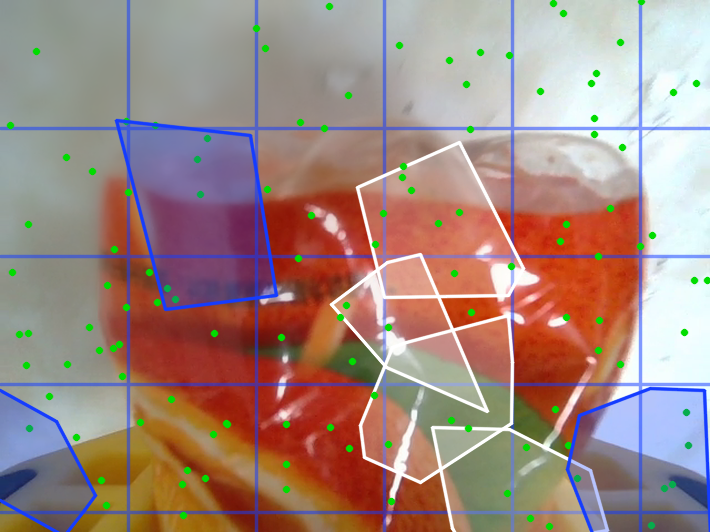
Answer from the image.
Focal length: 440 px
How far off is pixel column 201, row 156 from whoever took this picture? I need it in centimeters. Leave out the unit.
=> 9.6
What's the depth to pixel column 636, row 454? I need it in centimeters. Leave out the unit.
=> 6.9
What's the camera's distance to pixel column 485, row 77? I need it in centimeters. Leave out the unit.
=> 10.4
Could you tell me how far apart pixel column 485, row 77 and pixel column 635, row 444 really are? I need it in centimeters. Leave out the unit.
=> 12.2
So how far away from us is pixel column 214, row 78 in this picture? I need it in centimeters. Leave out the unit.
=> 9.7
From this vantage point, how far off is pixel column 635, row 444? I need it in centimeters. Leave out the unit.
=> 13.7
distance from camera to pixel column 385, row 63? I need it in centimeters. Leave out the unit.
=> 10.1
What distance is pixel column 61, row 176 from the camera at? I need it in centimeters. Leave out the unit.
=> 9.9
